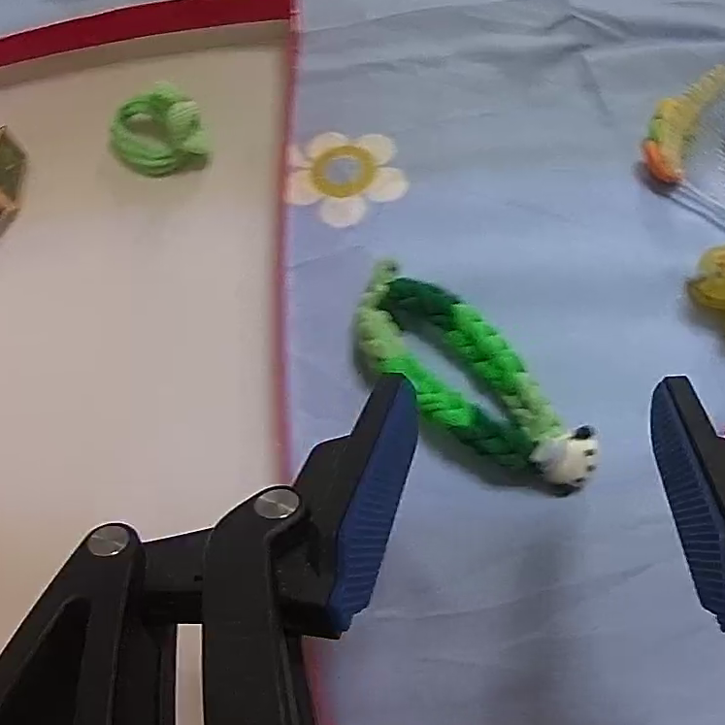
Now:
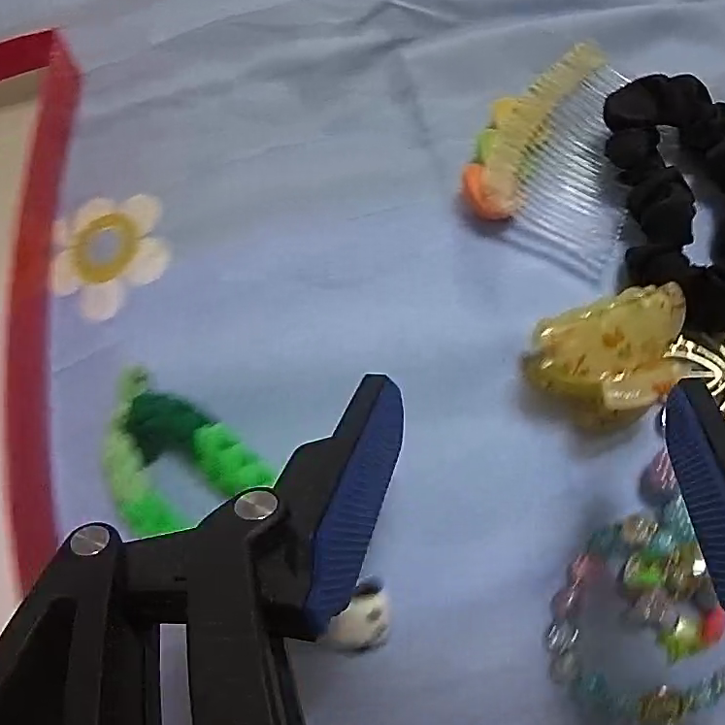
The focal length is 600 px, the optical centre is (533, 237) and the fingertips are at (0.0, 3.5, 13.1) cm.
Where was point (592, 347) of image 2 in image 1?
out of view
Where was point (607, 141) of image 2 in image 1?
out of view
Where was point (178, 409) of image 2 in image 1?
[432, 291]
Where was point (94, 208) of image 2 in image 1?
[329, 139]
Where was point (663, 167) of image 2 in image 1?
out of view
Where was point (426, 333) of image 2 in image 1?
[619, 257]
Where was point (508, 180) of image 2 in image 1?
[676, 155]
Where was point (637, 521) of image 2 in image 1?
out of view
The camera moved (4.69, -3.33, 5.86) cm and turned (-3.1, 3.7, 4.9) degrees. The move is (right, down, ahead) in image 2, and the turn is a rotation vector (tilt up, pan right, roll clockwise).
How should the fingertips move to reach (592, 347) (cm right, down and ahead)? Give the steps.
In image 1: out of view, so can't triangulate
Depth: about 14.8 cm
Right of the camera = (x - centre x) * depth / focal length = (592 - 533) * 14.8 / 600 = 1.5 cm
Down from the camera = (y - centre y) * depth / focal length = (347 - 237) * 14.8 / 600 = 2.7 cm
Offset = (right, down, depth) - fingertips = (1.5, 2.7, 14.8) - (0.0, 3.5, 13.1) = (1.5, -0.8, 1.7) cm
Would the fingertips close on that exact spot? no
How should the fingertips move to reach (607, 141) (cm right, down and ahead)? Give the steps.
In image 1: out of view, so can't triangulate
Depth: about 19.3 cm
Right of the camera = (x - centre x) * depth / focal length = (607 - 533) * 19.3 / 600 = 2.4 cm
Down from the camera = (y - centre y) * depth / focal length = (141 - 237) * 19.3 / 600 = -3.1 cm
Offset = (right, down, depth) - fingertips = (2.4, -3.1, 19.3) - (0.0, 3.5, 13.1) = (2.4, -6.6, 6.2) cm
Would the fingertips close on that exact spot? no
